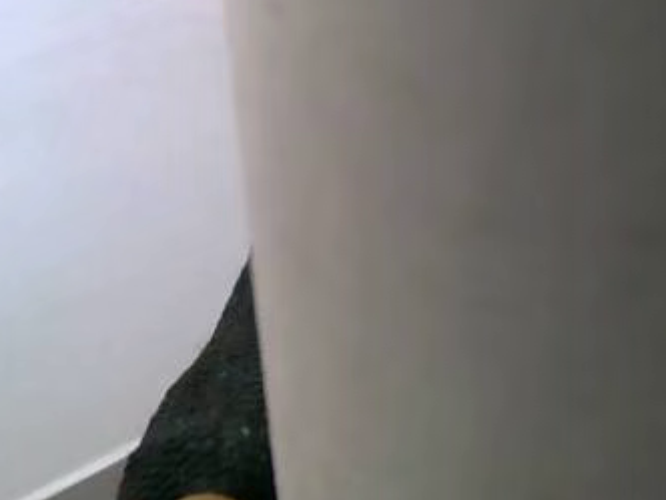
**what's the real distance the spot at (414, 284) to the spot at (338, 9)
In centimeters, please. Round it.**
2

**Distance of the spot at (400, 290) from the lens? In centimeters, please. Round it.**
6

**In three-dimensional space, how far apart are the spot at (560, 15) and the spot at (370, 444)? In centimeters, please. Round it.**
4

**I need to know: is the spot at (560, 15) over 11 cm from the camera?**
No

